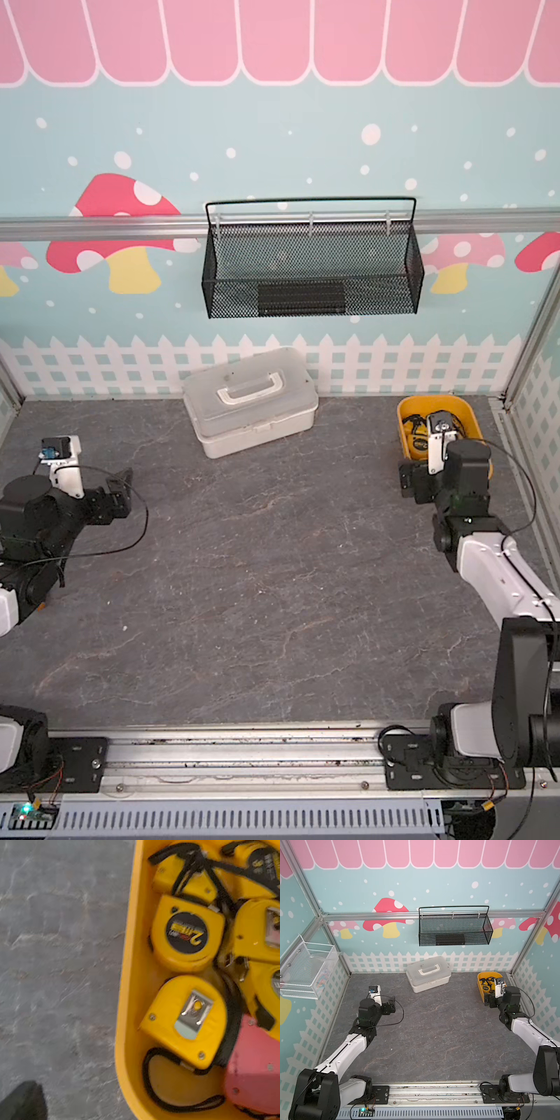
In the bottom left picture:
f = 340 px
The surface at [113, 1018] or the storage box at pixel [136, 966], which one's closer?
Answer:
The storage box at pixel [136, 966] is nearer.
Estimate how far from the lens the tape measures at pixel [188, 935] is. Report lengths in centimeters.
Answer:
Close to 27.6 cm.
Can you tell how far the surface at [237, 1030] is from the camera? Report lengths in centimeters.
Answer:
Estimated at 25.9 cm.
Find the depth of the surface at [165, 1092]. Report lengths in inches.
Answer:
It's 10.8 in away.
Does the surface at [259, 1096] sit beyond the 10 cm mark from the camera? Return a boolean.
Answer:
True
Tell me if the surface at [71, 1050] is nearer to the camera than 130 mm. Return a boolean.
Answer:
False
